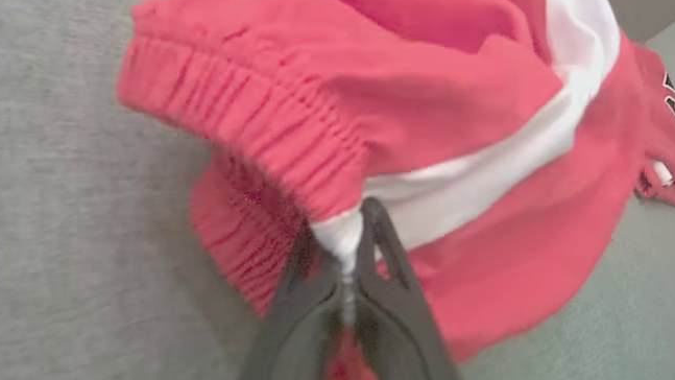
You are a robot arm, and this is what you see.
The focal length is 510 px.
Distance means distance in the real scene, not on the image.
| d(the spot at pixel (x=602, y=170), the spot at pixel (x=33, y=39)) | 16.2 cm |
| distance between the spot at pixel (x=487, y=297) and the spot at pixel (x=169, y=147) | 9.5 cm |
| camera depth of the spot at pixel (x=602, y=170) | 14.4 cm |
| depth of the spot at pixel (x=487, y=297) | 13.3 cm |
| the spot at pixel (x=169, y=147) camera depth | 14.4 cm |
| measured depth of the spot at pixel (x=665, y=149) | 40.4 cm |
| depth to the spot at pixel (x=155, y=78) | 9.2 cm |
